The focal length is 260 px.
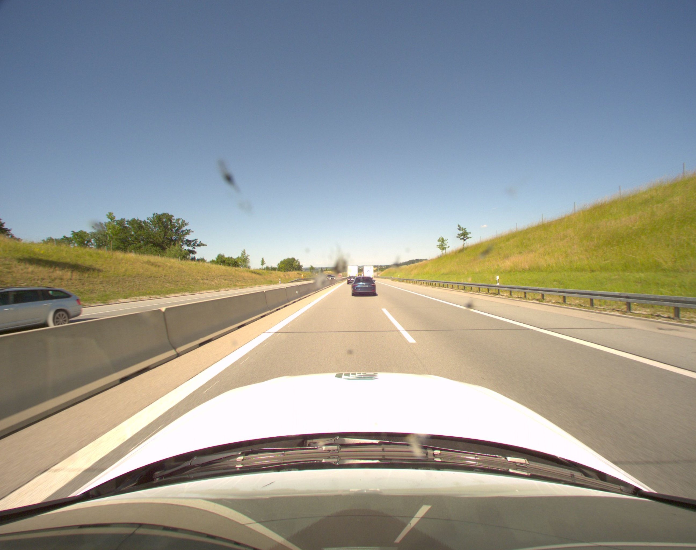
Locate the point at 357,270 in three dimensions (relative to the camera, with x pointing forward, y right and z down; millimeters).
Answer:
(62994, 1123, -604)

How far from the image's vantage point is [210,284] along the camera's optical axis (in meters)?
36.8

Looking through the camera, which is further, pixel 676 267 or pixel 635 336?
pixel 676 267

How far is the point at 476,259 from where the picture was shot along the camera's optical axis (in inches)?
1278

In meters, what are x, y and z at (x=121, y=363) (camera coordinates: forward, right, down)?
(4.15, -3.69, 1.41)

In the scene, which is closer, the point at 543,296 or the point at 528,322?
the point at 528,322

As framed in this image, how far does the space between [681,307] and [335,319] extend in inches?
437

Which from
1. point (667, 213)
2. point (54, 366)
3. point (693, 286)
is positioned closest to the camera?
point (54, 366)

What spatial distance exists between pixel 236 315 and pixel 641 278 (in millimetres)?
16312

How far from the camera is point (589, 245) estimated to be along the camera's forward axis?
56.9ft

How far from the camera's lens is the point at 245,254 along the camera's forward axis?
59082 millimetres

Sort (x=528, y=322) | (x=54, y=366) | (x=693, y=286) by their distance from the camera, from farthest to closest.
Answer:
(x=693, y=286) > (x=528, y=322) > (x=54, y=366)

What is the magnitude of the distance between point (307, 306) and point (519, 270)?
17.3 meters

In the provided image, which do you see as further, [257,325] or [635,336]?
[257,325]

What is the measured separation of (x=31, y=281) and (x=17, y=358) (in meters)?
23.4

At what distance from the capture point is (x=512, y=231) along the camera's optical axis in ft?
120

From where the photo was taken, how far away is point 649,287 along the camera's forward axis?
1035 cm

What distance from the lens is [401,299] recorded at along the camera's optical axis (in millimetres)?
16023

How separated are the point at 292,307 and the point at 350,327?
20.4 feet

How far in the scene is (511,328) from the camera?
716cm

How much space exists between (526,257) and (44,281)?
123 feet

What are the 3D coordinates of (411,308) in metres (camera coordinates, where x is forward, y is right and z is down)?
(11.49, 2.60, 1.55)

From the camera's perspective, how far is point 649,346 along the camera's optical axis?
5178 mm
